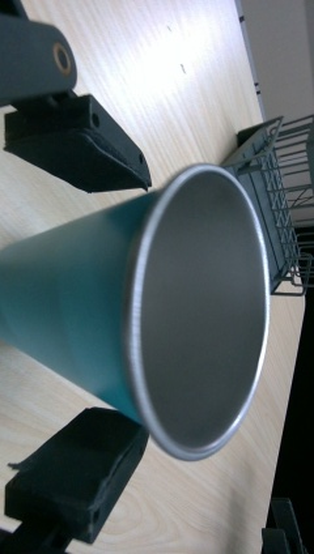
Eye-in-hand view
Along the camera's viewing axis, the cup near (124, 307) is 5 centimeters out.
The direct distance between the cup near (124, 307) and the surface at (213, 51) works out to 40 centimeters.
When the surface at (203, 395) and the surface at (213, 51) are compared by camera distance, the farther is the surface at (213, 51).
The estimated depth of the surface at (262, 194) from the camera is 39 centimeters.
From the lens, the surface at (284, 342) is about 57 centimeters away.
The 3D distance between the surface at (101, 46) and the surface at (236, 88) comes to 25 centimeters.
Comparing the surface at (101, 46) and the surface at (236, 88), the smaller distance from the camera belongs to the surface at (101, 46).
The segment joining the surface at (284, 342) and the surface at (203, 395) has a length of 52 centimeters.
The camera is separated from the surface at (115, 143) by 7 centimeters.
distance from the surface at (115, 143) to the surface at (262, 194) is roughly 36 centimeters
